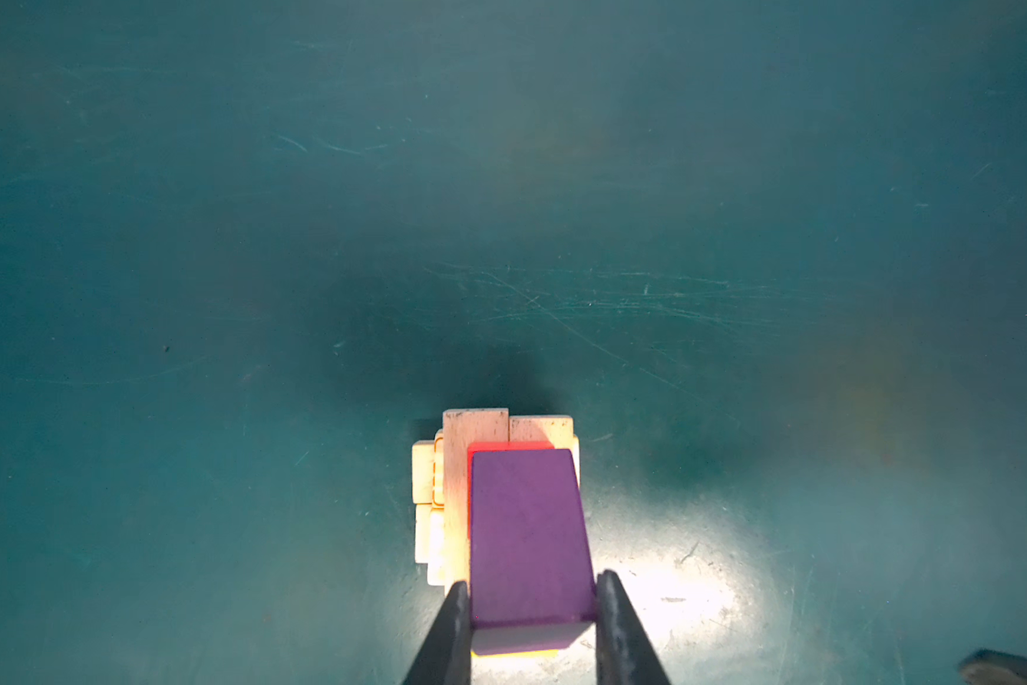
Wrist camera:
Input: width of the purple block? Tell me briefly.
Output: Roughly 0.030 meters.
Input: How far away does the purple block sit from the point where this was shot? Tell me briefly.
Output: Around 0.099 meters.
